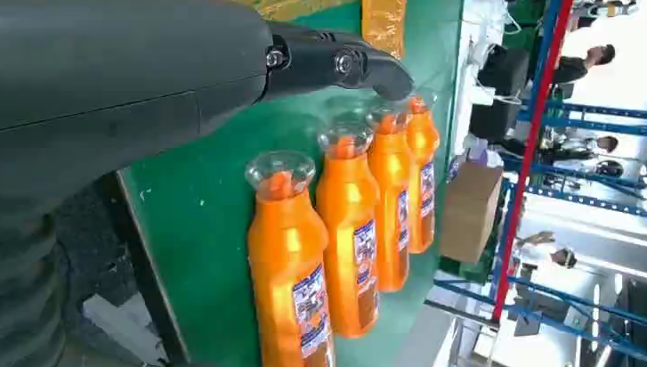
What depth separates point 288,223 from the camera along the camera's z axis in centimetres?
33.9

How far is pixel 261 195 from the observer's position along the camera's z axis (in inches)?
13.12

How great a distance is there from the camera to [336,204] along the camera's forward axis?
0.41 meters

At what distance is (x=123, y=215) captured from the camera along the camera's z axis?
0.826ft

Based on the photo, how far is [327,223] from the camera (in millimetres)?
421

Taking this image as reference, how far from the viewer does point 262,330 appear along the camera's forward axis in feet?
1.26

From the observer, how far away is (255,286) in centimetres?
36.2

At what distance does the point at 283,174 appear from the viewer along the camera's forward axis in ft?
1.08

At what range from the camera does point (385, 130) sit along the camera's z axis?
48.6 centimetres
